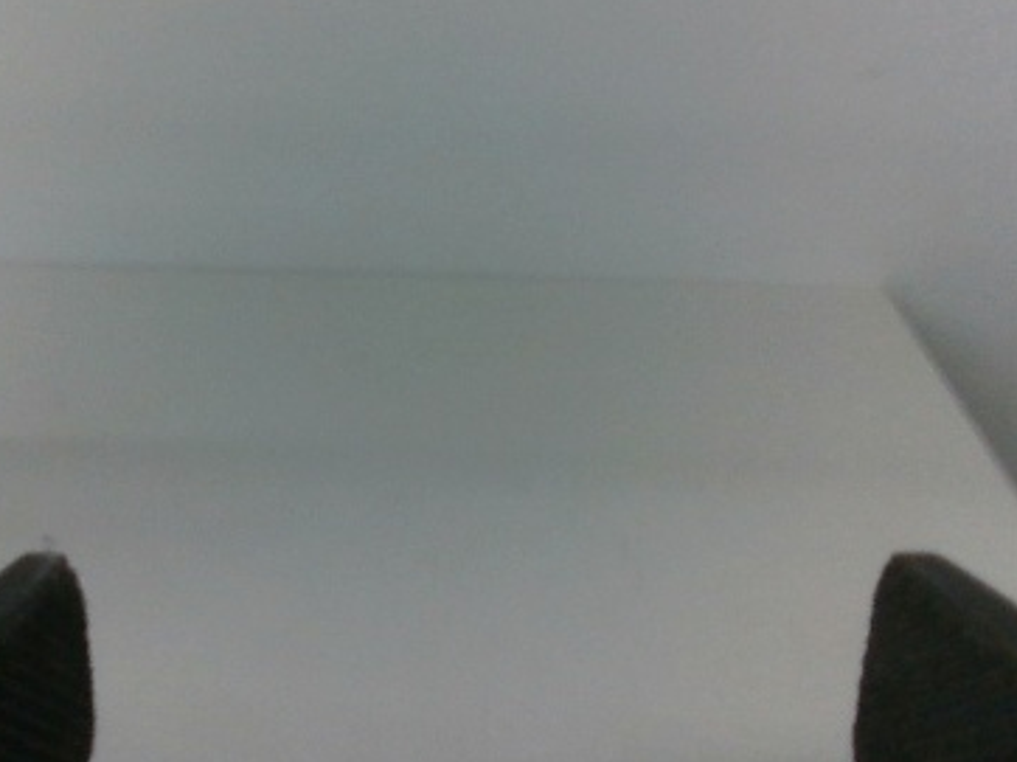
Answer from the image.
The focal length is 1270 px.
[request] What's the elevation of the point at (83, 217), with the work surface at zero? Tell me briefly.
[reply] Relative to the work surface, the height of the point at (83, 217) is 2.6 centimetres.
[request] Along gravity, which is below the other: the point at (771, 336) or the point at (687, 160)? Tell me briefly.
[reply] The one that's lower is the point at (771, 336).
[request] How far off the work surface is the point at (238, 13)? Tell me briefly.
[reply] Relative to the work surface, the height of the point at (238, 13) is 13.3 centimetres.
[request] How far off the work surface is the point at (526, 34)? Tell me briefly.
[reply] Relative to the work surface, the height of the point at (526, 34) is 12.6 centimetres.
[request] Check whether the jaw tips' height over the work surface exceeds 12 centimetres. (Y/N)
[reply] Y
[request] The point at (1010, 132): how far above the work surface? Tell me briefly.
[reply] Measured up from the work surface, the point at (1010, 132) is at 8.4 centimetres.
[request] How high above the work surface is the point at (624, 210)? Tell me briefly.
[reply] Relative to the work surface, the height of the point at (624, 210) is 3.9 centimetres.
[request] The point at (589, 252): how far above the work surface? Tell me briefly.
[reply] Relative to the work surface, the height of the point at (589, 252) is 1.5 centimetres.
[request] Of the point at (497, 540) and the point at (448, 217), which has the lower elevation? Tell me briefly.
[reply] The one that's lower is the point at (497, 540).
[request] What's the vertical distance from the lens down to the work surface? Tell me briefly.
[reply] The camera is 28.0 centimetres above the work surface.
